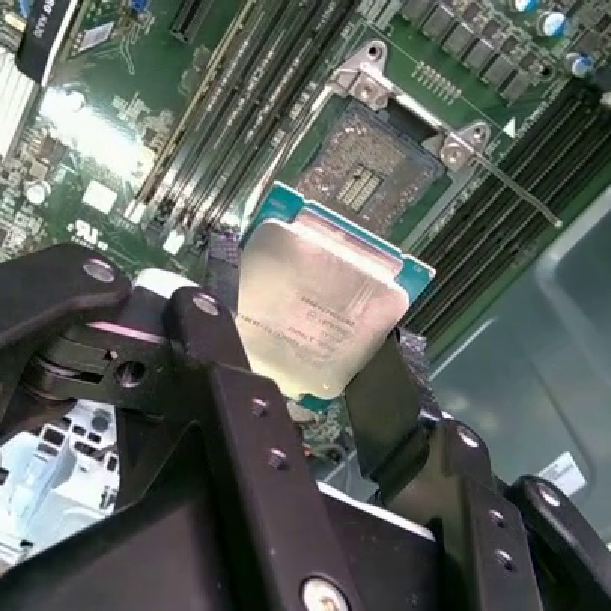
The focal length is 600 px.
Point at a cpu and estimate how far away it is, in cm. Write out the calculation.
Location: (324, 300)
Opposite edges: (240, 261), (380, 344)
Size in the image = √((380 − 240)² + (344 − 261)²) = 163 px
Physical size ≈ 4.1 cm
Distance = focal length × physical size ÷ size in the image = 600 × 4.1 ÷ 163 = 15.1 cm
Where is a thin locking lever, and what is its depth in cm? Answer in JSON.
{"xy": [516, 185], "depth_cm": 26.0}
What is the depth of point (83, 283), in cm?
9.9
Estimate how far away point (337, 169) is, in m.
0.258
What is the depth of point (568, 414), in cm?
22.3
